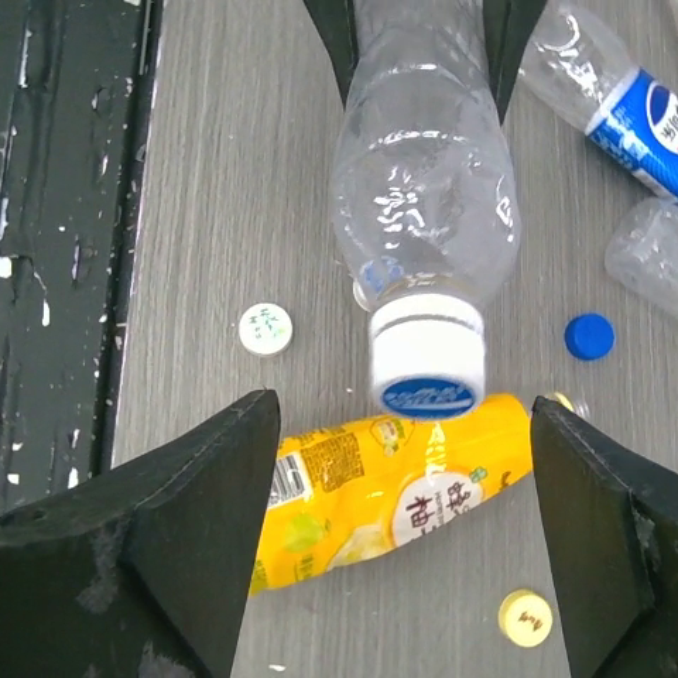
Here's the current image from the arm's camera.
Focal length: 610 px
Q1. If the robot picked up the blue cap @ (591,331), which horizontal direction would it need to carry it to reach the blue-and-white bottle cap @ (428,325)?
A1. Left

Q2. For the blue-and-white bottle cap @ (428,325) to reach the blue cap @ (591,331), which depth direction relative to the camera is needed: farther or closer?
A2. Farther

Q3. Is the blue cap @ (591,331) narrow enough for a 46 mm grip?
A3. Yes

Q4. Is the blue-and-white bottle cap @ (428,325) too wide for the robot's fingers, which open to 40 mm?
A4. No

